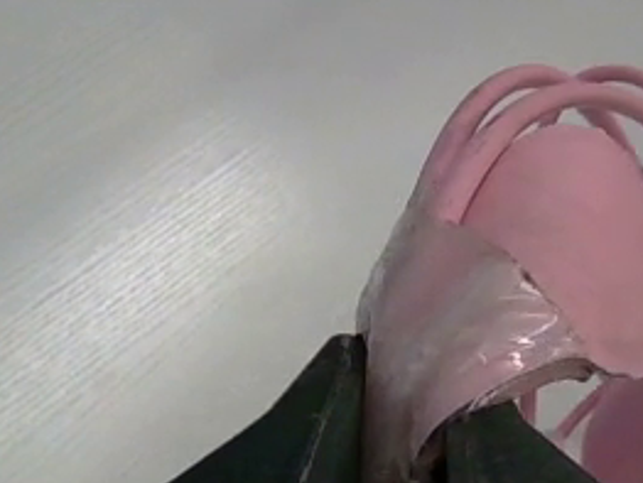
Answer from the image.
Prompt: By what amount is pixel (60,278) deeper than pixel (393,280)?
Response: 31.8 cm.

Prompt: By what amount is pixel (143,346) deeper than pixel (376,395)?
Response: 33.0 cm.

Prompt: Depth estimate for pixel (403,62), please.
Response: 56.0 cm.

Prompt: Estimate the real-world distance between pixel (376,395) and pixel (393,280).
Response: 2.2 cm.

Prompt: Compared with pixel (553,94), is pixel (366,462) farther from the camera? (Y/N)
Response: N.

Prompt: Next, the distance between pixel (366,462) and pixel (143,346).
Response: 34.6 cm.

